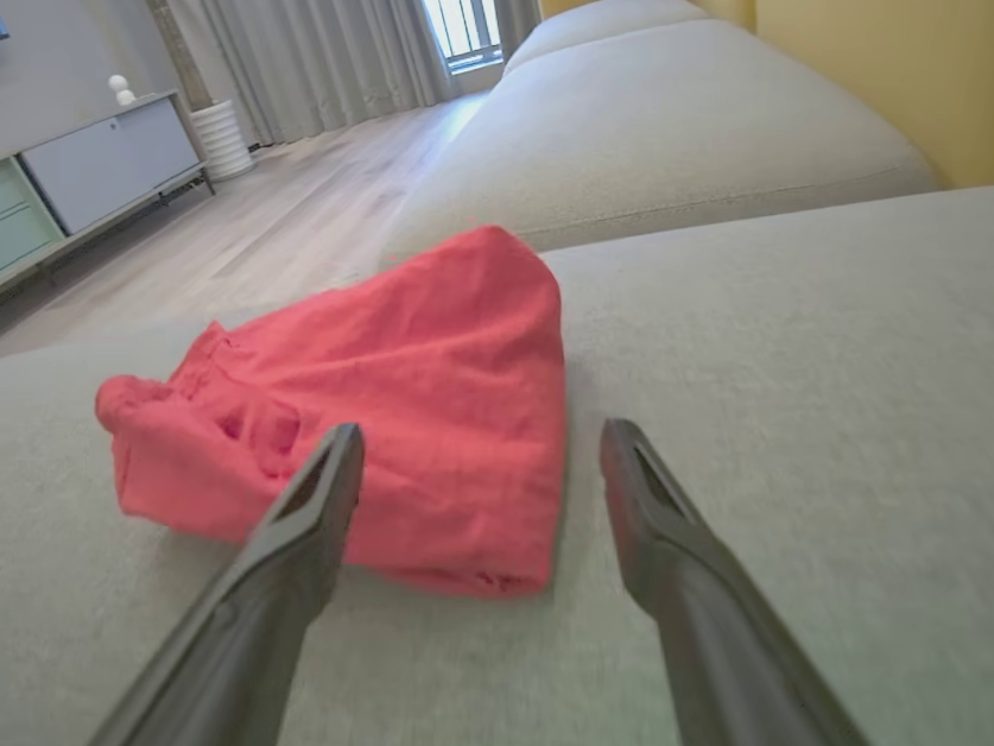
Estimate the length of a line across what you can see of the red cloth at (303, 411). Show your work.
True size ≈ 16.4 cm
Opposite edges: (97, 411), (564, 411)
Size in pixels = 564 − 97 = 467 px
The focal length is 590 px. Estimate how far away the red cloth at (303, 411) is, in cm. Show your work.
Distance from the camera = focal length × true size ÷ size in pixels = 590 × 16.4 ÷ 467 = 20.7 cm
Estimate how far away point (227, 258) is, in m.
2.01
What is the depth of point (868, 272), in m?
0.28
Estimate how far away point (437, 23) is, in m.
3.41
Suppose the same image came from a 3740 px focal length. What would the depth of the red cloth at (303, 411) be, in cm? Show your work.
Distance from the camera = focal length × true size ÷ size in pixels = 3740 × 16.4 ÷ 467 = 131.3 cm
